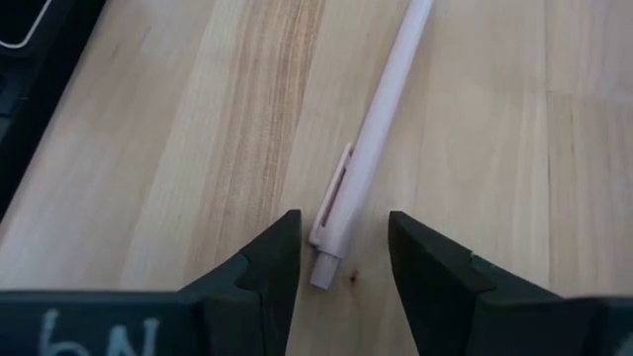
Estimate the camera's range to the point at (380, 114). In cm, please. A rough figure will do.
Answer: 11
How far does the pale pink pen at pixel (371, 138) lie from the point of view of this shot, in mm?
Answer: 109
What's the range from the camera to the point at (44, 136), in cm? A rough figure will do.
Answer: 11
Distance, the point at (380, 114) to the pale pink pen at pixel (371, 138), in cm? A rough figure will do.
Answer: 1
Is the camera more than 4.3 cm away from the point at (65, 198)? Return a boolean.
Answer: True
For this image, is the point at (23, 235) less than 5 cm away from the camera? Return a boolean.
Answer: False
